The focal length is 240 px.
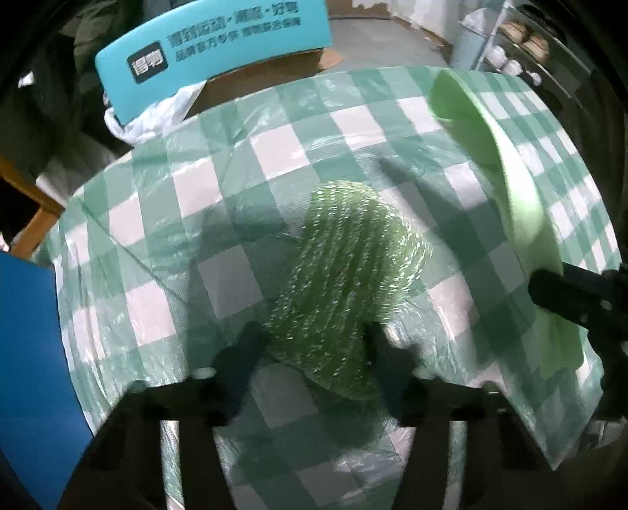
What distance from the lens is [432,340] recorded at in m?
0.124

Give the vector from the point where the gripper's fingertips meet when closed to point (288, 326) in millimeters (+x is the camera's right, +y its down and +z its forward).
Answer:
(-12, -3, -13)

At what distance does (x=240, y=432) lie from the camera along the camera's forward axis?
0.348 ft

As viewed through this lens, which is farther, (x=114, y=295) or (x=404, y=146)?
(x=404, y=146)

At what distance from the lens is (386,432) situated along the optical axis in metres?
0.109

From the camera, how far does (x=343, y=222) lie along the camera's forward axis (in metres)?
0.127

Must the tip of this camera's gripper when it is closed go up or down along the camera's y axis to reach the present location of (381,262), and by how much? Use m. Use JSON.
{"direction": "up", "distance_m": 0.036}

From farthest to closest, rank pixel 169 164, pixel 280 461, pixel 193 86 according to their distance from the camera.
pixel 193 86, pixel 169 164, pixel 280 461

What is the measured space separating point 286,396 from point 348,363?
3.8cm

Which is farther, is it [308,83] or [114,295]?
[308,83]

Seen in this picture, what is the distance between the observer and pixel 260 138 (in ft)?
0.465

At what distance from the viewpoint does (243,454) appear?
0.101 metres

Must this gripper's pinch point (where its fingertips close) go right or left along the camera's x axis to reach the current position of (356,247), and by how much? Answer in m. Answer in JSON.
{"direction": "right", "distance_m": 0.023}

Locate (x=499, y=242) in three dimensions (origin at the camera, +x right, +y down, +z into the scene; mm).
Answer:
(140, -16, 139)

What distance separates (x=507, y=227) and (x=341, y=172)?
0.102m

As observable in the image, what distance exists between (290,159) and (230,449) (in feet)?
0.592

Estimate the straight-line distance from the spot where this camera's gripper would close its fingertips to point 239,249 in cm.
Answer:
6.0

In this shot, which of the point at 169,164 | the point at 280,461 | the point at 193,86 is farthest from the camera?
the point at 193,86

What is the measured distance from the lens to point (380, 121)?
0.149 metres

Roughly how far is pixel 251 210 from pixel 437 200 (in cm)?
12.1

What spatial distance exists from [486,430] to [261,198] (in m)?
0.154

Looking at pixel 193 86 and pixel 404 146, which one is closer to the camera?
pixel 404 146

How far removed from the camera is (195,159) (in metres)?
0.137

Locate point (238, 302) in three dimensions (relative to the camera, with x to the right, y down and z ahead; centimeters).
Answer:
(-4.0, 2.1, 12.5)

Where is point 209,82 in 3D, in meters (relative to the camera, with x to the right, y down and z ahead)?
(-0.147, -0.261, 0.248)

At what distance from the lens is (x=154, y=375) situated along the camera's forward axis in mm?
108

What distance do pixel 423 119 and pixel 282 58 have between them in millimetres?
271
